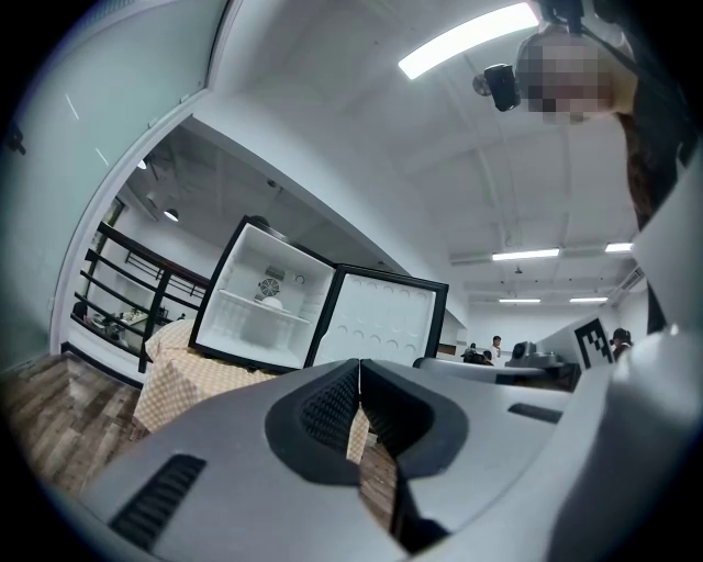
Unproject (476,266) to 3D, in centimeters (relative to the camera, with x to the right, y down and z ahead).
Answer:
(325.9, -38.3, 384.9)

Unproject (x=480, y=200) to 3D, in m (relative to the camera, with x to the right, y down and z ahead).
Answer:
(2.319, -1.474, 2.439)

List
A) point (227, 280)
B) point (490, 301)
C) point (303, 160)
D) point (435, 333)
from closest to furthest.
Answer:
point (435, 333) < point (227, 280) < point (303, 160) < point (490, 301)

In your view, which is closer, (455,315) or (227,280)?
(227,280)

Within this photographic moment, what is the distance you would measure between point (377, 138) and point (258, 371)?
3.057m

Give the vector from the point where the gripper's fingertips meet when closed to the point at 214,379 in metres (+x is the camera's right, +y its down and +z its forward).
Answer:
(-0.370, 0.204, 0.209)

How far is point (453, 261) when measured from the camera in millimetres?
3965

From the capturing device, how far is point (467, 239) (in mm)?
3367

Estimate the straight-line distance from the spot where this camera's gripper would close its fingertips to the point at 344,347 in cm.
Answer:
47.3

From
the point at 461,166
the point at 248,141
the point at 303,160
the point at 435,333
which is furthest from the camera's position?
the point at 461,166

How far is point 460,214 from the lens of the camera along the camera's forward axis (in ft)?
9.438

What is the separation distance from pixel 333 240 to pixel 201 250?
128.67 inches

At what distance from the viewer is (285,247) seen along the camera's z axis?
0.579 m

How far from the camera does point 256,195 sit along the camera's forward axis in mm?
2861

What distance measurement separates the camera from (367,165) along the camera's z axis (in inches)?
85.47

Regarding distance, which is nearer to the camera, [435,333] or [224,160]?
[435,333]

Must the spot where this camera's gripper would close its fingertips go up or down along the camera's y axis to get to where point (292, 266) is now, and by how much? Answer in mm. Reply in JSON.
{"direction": "up", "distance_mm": 120}

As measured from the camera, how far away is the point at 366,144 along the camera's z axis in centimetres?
212.4

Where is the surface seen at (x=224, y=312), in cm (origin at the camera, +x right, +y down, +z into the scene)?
(-53.8, 13.3, 58.4)

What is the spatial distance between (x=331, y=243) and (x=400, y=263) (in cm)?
190.1

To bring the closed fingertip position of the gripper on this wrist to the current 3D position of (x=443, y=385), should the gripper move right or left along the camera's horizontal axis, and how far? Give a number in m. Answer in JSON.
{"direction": "right", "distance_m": 0.034}

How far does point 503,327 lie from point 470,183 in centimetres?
471.4

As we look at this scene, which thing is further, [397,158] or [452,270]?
[452,270]

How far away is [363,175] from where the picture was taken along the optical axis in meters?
2.118

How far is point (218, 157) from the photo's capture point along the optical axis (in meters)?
2.031

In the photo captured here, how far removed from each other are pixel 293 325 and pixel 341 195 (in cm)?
164.2

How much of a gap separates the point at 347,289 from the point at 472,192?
319.6 centimetres
